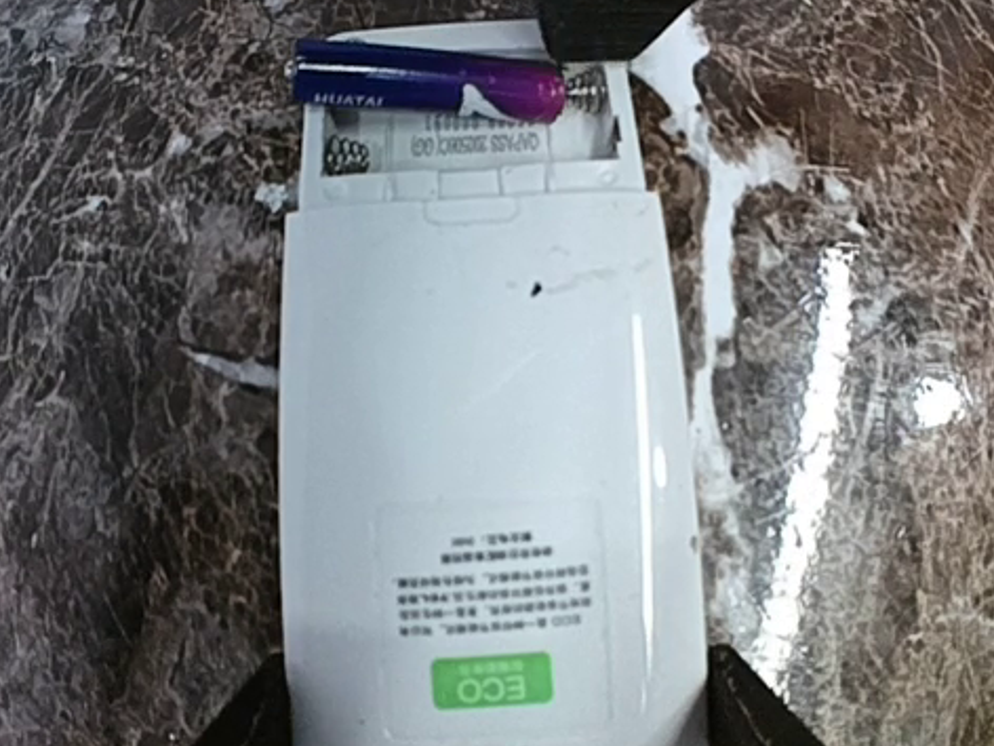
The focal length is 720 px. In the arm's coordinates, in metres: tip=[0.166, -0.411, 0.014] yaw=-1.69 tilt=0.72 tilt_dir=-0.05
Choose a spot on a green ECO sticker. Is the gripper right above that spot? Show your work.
Green ECO sticker: at (498, 681)
Spot straight below the gripper: (505, 689)
Gap right in the image ≈ -0.001 m
Gap up in the image ≈ 0.005 m
Image right, in the arm's axes = (cos(yaw), sin(yaw)) = (cos(-1.69), sin(-1.69)) = (-0.119, -0.993)
Image up, in the arm's axes = (-sin(yaw), cos(yaw)) = (0.993, -0.119)
Move = gap right · image right + gap up · image up = -0.001 · (-0.119, -0.993) + 0.005 · (0.993, -0.119) = (0.005, 0.000) m
Goal = tip + move = (0.166, -0.411) + (0.005, 0.000) = (0.171, -0.411) m
Distance to move = √(0.005² + 0.000²) = 0.005 m
Lined up (within 0.02 m)? 0.005 < 0.02, so yes
